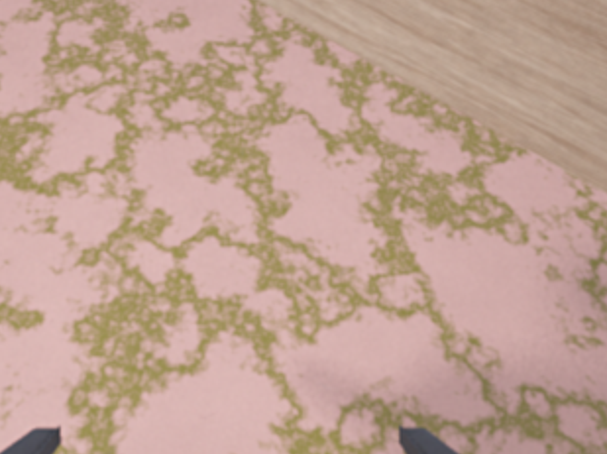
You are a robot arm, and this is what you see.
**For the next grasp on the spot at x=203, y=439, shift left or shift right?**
Left.

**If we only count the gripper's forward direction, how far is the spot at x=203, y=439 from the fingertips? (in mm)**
Around 142 mm.

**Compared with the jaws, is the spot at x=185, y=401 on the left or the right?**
Left.

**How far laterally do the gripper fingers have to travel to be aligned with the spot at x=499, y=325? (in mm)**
Right: 173 mm.

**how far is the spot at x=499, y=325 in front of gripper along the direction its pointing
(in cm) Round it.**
Around 19 cm.

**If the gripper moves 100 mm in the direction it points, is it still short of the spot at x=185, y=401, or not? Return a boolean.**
True

